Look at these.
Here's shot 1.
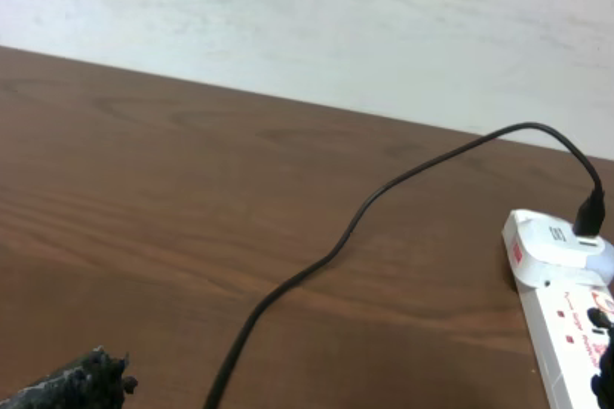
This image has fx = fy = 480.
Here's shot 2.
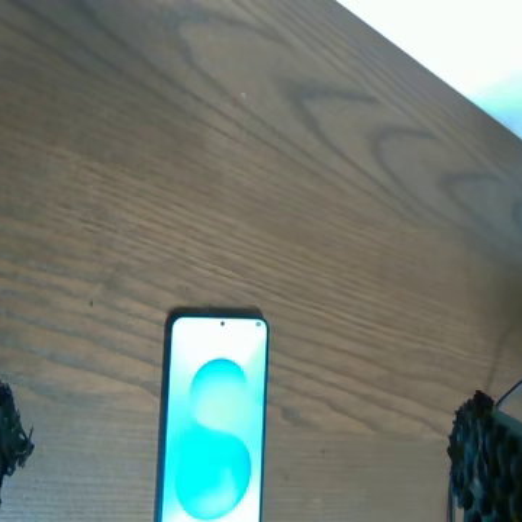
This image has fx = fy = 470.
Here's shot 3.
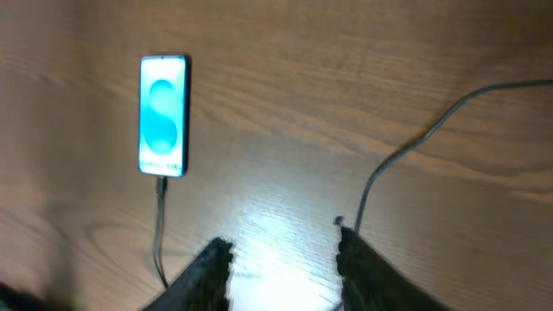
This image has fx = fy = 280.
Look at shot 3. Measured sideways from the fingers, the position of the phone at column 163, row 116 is 148 millimeters left.
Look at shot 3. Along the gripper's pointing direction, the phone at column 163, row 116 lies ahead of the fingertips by 285 millimeters.
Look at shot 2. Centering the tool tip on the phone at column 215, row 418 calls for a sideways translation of 13 millimeters left.
